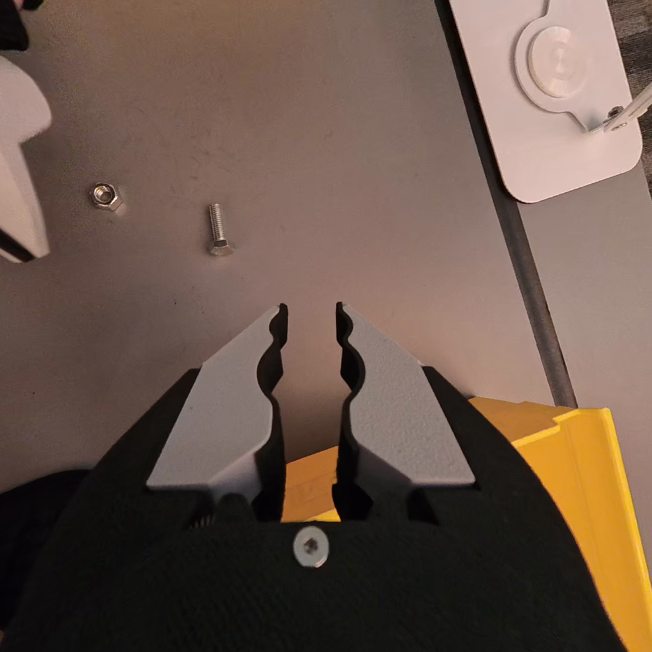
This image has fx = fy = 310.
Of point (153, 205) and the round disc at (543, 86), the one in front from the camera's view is point (153, 205).
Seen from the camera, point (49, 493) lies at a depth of 0.197 metres.
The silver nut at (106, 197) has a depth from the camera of 0.222 metres.
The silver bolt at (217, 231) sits 0.232 metres from the camera.
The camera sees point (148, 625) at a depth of 0.040 metres.
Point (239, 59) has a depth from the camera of 0.244 metres.
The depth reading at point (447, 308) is 0.280 metres.
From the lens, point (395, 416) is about 0.078 metres away.
